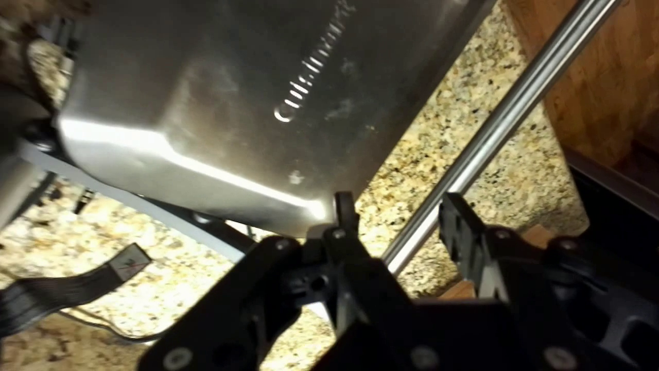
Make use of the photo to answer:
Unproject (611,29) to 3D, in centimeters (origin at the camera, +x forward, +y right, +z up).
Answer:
(150.4, 111.3, 62.6)

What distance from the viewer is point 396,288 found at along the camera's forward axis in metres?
0.092

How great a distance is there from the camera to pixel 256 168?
0.258m

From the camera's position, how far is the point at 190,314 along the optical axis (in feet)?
0.291

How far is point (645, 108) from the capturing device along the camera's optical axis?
72.23 inches

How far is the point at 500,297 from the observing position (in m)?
0.096

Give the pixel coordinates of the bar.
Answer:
(489, 133)

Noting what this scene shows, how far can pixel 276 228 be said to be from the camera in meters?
0.300

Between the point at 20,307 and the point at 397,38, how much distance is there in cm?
35.3

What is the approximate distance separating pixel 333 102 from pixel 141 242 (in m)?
0.313

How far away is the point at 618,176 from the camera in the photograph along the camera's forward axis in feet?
2.469

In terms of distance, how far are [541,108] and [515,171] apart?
0.317 ft

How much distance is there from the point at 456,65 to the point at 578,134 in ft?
5.539

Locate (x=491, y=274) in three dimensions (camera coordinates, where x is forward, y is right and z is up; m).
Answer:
(0.109, 0.046, -0.026)

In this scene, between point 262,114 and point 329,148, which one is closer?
point 262,114

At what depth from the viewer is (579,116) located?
1.712m

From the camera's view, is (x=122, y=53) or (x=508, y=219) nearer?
(x=122, y=53)

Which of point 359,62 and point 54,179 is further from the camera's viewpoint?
point 54,179
